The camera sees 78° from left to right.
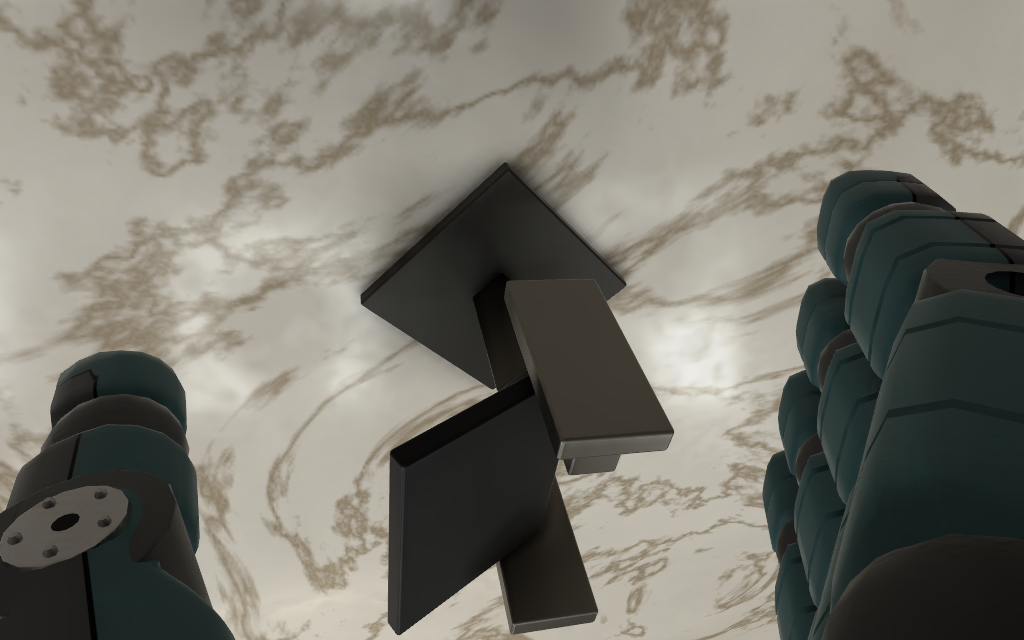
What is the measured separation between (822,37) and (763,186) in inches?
4.05

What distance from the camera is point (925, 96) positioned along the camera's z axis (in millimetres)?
442

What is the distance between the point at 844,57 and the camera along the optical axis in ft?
1.35

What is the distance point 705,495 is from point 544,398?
520 mm

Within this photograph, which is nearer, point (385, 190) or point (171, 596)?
point (171, 596)

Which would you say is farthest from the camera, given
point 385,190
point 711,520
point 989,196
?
point 711,520

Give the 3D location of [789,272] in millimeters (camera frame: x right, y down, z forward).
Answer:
(228, -39, 523)

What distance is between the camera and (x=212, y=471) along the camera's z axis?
1.739ft

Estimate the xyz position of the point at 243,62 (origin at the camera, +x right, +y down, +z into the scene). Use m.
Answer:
(-0.143, -0.137, 0.339)

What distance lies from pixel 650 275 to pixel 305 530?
15.80 inches

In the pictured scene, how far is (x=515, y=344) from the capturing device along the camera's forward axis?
0.39 meters

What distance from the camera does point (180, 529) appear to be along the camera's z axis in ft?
0.36

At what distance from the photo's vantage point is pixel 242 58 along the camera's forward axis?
338 millimetres

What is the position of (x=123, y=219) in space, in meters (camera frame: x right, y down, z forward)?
(-0.232, -0.060, 0.379)

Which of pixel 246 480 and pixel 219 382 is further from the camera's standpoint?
pixel 246 480

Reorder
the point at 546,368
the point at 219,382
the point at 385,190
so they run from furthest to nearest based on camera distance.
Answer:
the point at 219,382 → the point at 385,190 → the point at 546,368

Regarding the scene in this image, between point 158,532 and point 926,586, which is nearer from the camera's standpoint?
point 926,586

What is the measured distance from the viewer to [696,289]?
51.4 centimetres

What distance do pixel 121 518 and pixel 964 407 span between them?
11.8 cm

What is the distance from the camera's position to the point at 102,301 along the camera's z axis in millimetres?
410

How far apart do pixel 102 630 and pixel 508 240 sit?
0.36m

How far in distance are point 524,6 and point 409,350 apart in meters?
0.26

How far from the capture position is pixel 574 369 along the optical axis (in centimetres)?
28.4
